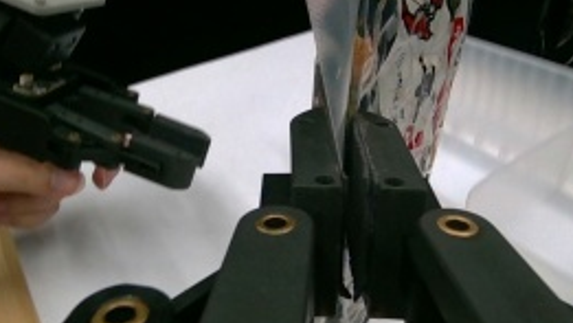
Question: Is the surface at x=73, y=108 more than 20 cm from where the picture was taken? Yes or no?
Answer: Yes.

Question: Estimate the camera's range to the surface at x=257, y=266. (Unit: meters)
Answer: Approx. 0.063 m.

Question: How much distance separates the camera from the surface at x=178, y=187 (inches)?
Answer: Approx. 11.1 in.

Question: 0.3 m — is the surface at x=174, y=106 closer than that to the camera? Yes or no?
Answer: No.

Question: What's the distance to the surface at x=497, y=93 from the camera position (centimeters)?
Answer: Approx. 39.4 cm.

